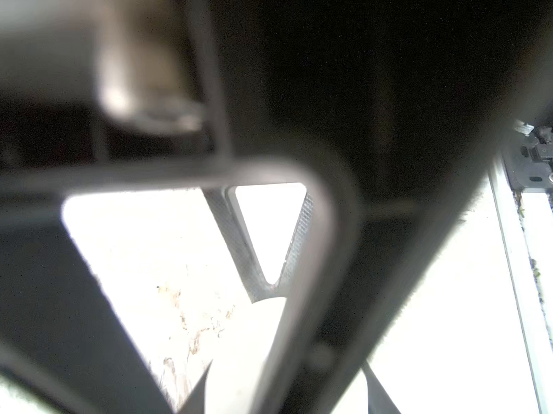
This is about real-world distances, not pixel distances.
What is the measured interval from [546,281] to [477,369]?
105 mm

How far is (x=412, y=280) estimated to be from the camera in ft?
0.124

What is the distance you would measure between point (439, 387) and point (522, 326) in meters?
0.092

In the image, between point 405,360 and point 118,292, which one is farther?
point 118,292

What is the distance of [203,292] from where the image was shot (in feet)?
0.956

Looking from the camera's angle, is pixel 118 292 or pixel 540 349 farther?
pixel 118 292

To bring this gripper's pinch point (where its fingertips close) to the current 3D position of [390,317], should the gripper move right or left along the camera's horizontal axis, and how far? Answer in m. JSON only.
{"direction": "right", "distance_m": 0.017}

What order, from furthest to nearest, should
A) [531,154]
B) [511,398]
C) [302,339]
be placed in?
[531,154] → [511,398] → [302,339]

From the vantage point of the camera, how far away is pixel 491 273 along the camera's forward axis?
0.715 feet

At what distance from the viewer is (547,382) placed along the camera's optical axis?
174 mm

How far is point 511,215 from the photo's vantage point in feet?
0.779

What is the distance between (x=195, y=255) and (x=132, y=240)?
0.384 feet

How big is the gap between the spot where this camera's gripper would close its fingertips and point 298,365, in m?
0.049

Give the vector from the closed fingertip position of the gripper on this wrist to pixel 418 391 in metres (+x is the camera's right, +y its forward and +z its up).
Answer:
(0.123, 0.101, -0.097)

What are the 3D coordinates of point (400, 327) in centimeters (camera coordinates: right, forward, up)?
(12.2, 21.8, -11.1)

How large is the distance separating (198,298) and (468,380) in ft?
0.933

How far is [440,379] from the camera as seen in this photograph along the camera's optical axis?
19.2 centimetres

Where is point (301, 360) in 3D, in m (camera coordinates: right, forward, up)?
(0.005, 0.047, -0.030)

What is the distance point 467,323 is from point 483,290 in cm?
3.6

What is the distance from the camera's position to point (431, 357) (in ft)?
0.657

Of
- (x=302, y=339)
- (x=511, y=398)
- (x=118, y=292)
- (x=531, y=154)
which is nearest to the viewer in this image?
(x=302, y=339)

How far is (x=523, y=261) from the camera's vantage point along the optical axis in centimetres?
21.7

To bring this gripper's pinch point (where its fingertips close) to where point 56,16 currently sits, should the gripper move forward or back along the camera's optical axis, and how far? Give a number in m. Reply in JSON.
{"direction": "back", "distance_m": 0.057}

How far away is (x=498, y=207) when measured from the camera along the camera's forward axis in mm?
244

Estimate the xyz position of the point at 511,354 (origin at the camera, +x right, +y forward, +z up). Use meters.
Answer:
(0.205, 0.187, -0.120)

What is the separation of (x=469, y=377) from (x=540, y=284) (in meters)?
0.110

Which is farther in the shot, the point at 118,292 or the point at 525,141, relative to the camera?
the point at 118,292
